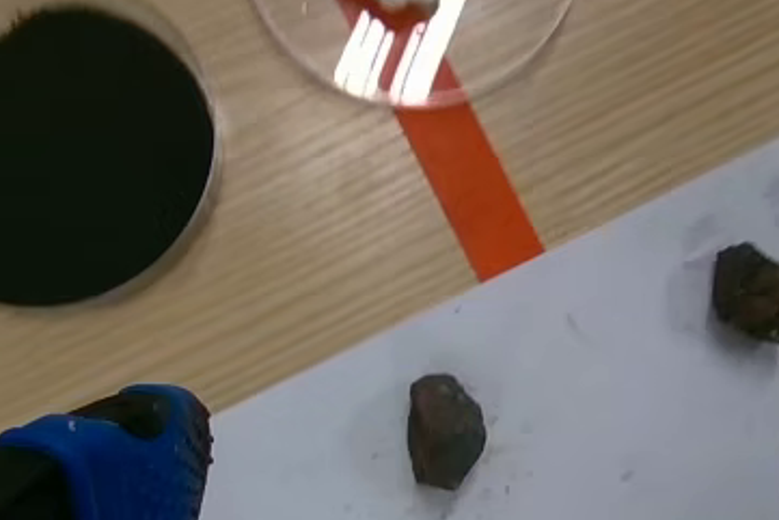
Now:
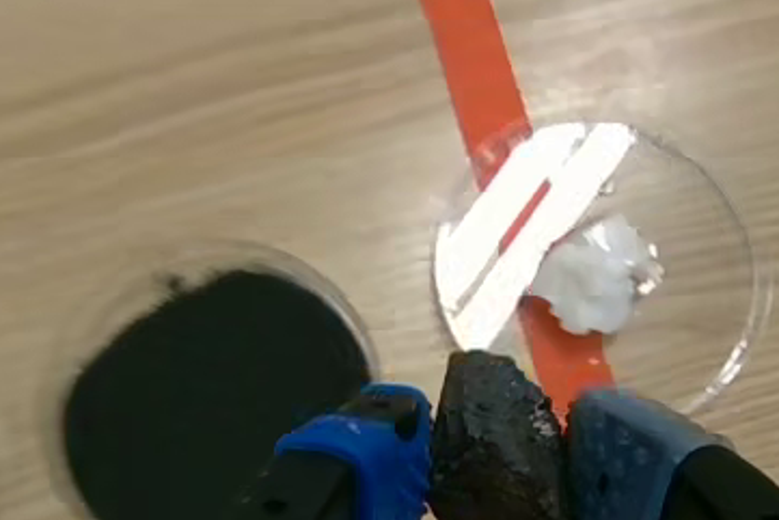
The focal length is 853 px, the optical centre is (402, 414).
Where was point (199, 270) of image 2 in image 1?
[4, 16]
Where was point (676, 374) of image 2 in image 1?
[504, 35]
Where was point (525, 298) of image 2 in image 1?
out of view
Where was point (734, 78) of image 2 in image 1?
out of view
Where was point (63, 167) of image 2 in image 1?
out of view
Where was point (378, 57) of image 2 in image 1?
out of view
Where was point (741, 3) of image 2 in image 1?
out of view
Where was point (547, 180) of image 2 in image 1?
out of view
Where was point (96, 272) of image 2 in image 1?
out of view
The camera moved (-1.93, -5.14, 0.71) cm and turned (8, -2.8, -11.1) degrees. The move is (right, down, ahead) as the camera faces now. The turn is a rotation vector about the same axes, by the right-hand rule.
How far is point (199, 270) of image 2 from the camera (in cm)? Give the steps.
Same point in image 1: (4, 16)
Lens distortion: small
With the camera's turn undone = (4, 16) rotated by (-8, 2.8, 11.1) degrees = (140, 99)
Parallax in y = 99 − 270 = -171 px
Pixels from centre = 99 − 414 = -315 px
Depth = (focal length × move down − pixels from centre × move ahead) / parallax = (853 × (-5.14) − (-315) × 0.71) / (-171) = (-4384.42 − (-223.65)) / (-171) = -4160.77 / (-171) = 24.3 cm
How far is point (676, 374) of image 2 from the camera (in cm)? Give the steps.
Same point in image 1: (504, 35)
Lens distortion: small
With the camera's turn undone = (504, 35) rotated by (-8, 2.8, 11.1) degrees = (598, 196)
Parallax in y = 196 − 374 = -178 px
Pixels from centre = 196 − 414 = -218 px
Depth = (focal length × move down − pixels from centre × move ahead) / parallax = (853 × (-5.14) − (-218) × 0.71) / (-178) = (-4384.42 − (-154.78)) / (-178) = -4229.64 / (-178) = 23.8 cm
